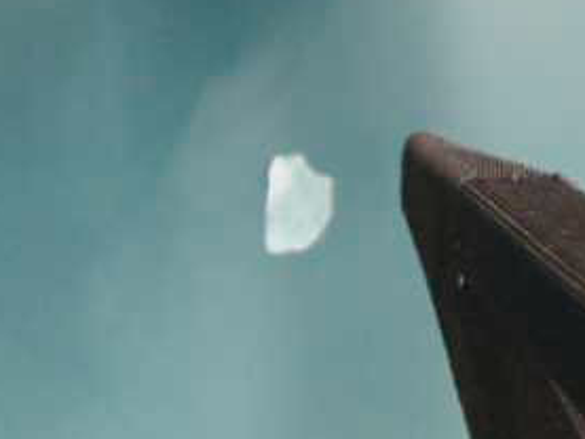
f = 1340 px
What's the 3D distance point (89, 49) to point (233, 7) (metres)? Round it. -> 0.03
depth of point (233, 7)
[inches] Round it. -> 10
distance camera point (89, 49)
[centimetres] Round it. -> 25
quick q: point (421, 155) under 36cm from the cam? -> Yep
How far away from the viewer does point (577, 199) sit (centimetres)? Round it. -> 13
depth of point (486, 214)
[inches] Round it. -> 5
